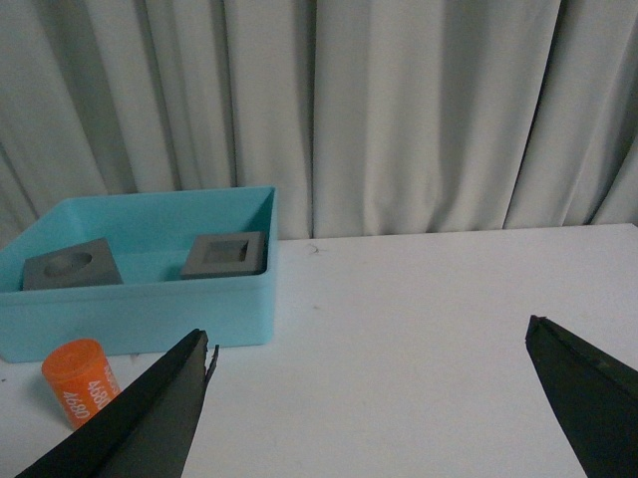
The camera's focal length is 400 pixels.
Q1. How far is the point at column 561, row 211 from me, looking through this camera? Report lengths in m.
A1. about 0.646 m

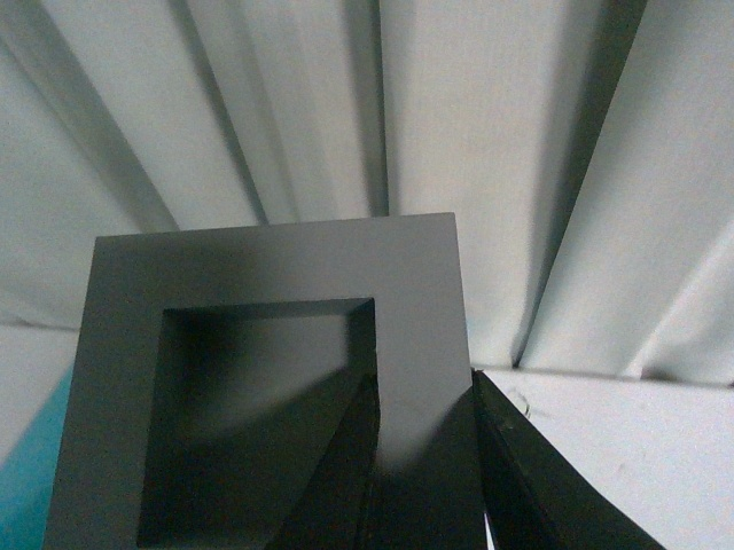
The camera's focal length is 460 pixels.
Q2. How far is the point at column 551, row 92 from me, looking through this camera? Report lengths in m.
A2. about 0.226 m

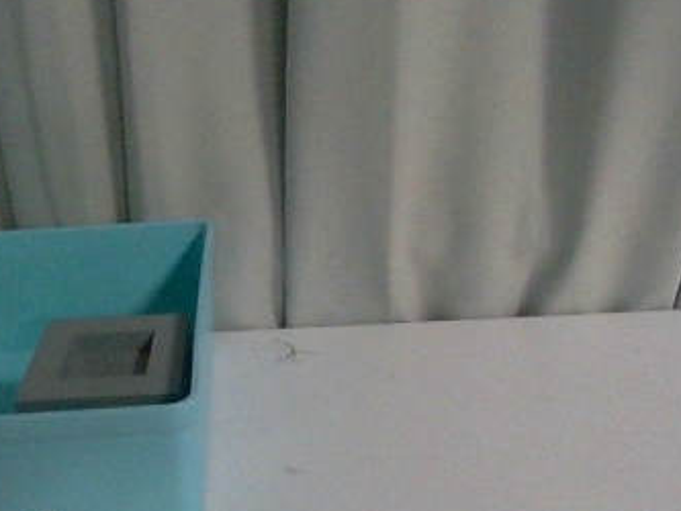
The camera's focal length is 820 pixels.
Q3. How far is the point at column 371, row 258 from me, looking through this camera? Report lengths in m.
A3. about 0.633 m

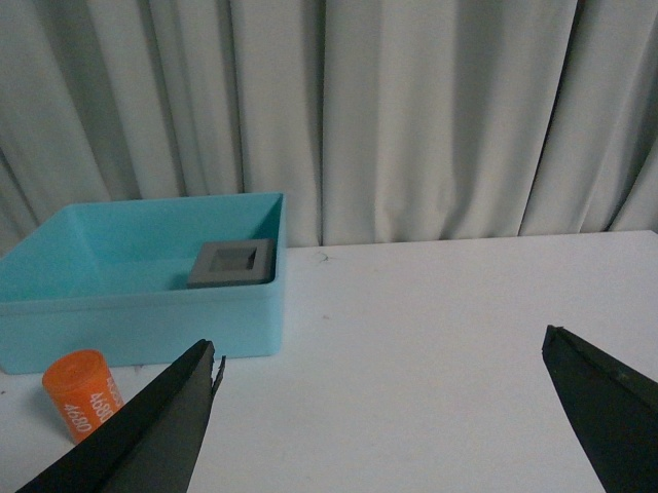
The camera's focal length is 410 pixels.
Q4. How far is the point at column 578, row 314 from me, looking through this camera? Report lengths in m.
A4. about 0.503 m

